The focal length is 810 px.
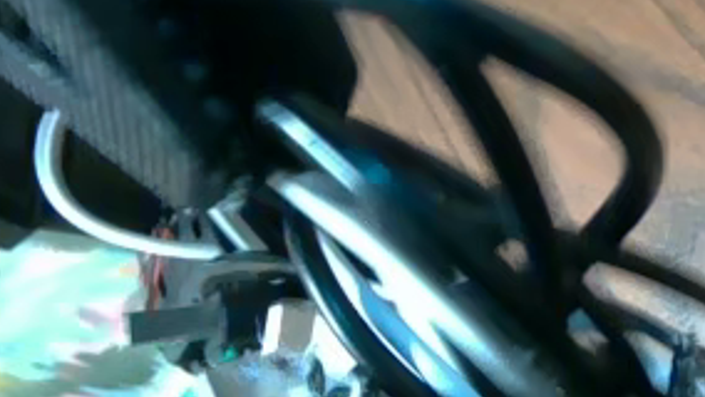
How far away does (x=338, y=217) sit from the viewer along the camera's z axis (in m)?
0.085

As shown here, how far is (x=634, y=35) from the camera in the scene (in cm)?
26.2

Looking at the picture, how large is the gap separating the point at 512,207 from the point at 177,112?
0.035 meters

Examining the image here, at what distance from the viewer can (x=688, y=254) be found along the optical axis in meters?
0.231

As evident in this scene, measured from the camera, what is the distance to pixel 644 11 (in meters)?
0.261

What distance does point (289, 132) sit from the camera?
84mm

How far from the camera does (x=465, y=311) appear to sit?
85 mm

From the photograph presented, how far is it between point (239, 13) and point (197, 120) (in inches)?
0.43

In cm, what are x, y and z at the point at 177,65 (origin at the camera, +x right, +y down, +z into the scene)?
(-1.6, -1.2, 7.8)

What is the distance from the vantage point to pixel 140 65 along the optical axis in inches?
2.97

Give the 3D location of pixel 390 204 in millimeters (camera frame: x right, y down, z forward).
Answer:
(4, 1, 83)

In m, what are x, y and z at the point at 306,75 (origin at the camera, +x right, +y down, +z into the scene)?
(-0.004, -0.013, 0.084)

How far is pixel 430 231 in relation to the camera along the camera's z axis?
0.275ft

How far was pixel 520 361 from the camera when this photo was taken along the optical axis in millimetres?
86
